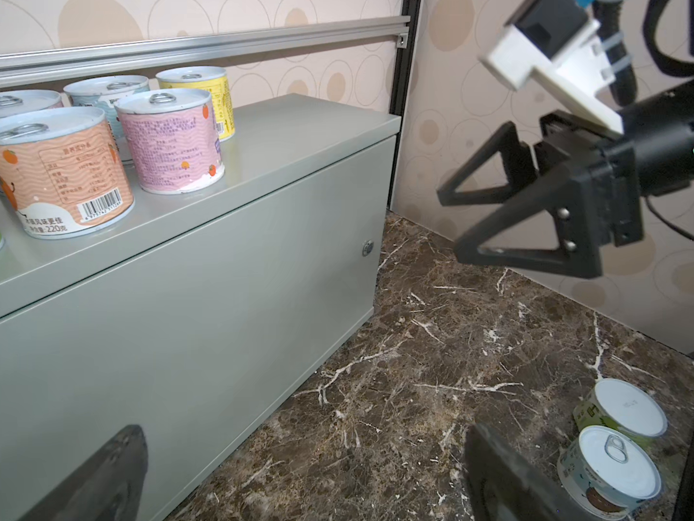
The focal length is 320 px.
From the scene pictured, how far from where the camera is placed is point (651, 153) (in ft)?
0.71

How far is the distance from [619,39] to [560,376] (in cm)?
50.9

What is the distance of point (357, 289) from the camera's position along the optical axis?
55.1cm

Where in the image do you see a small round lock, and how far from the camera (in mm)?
[367,248], 518 mm

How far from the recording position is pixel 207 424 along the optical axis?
1.203ft

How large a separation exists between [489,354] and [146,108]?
0.60 m

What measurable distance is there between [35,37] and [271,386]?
1.688 feet

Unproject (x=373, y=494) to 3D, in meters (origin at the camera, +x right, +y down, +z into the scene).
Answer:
(0.030, 0.275, 0.420)

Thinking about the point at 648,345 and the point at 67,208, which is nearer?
the point at 67,208

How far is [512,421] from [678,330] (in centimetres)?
43.2

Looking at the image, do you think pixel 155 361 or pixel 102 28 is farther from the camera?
pixel 102 28

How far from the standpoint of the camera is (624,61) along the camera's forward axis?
0.711 ft

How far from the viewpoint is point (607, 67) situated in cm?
21.6

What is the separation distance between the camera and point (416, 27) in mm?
788

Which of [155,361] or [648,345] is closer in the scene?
[155,361]

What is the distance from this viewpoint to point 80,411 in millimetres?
231

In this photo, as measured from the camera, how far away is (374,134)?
0.41m

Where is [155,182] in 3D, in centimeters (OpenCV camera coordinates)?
(-15.5, -5.9, 24.3)
